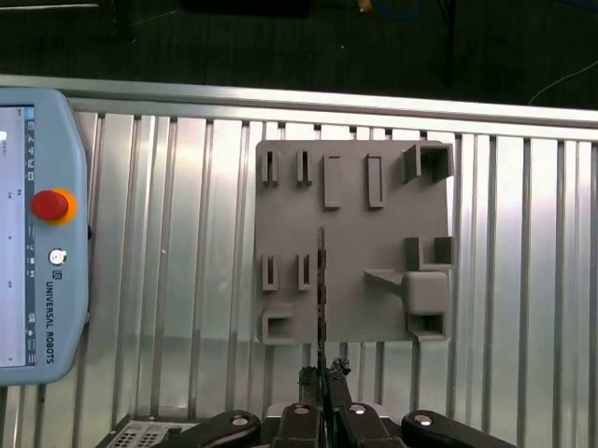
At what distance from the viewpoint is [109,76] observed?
1.181 m

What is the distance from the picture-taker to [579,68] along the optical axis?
1.257 meters

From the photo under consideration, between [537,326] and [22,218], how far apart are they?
55.0 cm

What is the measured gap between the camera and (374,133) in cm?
40.7

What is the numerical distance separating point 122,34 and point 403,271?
4.049 feet

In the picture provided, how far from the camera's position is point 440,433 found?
98 millimetres

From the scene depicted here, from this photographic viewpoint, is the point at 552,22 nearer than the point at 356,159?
No

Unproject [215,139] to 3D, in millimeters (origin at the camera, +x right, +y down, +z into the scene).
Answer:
(-89, -97, 402)

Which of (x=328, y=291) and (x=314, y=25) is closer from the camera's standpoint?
(x=328, y=291)

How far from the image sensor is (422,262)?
361 mm

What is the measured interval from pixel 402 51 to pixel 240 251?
1108 millimetres

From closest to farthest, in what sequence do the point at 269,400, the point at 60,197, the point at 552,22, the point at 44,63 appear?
the point at 60,197
the point at 269,400
the point at 44,63
the point at 552,22

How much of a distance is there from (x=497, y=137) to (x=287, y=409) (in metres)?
0.411

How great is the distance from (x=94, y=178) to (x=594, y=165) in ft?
1.827

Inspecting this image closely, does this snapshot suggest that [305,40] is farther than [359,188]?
Yes

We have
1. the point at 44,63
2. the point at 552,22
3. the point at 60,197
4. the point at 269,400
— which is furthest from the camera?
the point at 552,22

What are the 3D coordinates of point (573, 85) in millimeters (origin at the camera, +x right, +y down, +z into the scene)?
(942, -492, 1252)

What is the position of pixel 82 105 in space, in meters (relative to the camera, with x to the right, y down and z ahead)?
(-0.234, -0.135, 0.399)

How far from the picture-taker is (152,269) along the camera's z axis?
39.4 cm

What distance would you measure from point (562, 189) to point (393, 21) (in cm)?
104.5

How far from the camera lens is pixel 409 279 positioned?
260mm

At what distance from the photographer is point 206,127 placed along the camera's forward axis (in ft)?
1.328

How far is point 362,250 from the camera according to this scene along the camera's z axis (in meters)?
0.395
